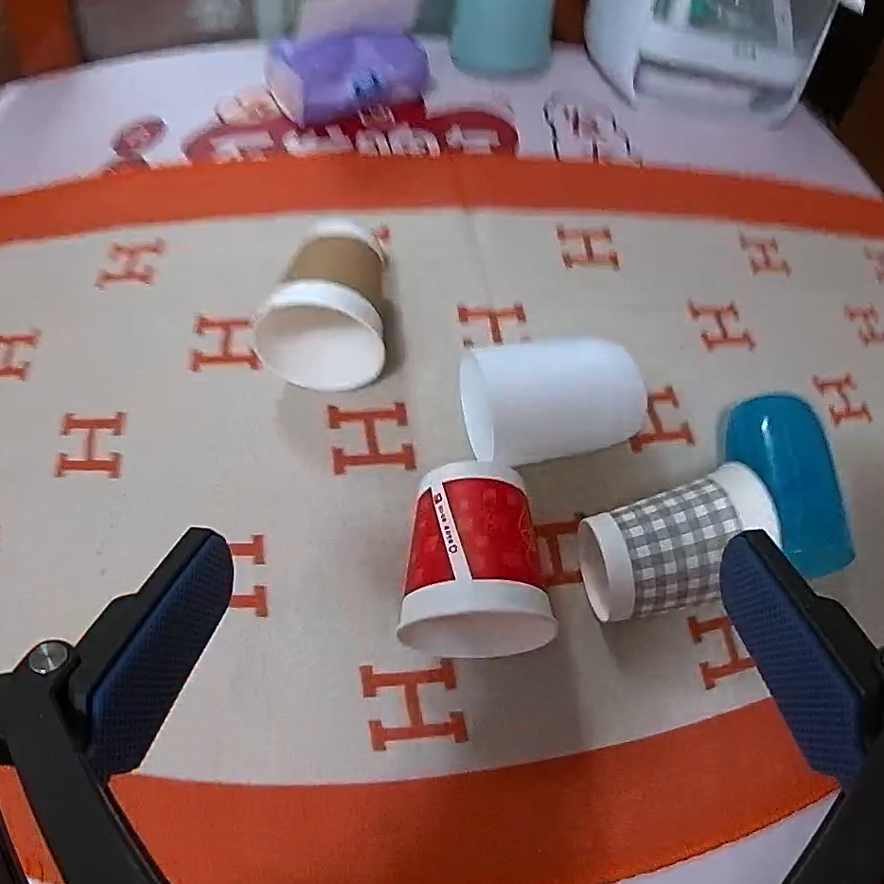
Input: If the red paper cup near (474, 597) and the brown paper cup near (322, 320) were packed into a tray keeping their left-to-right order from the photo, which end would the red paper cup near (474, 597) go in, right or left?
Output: right
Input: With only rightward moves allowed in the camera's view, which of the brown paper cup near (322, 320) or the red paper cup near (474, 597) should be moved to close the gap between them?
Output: the brown paper cup
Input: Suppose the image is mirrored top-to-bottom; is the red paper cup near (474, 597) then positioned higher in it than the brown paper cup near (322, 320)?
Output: yes
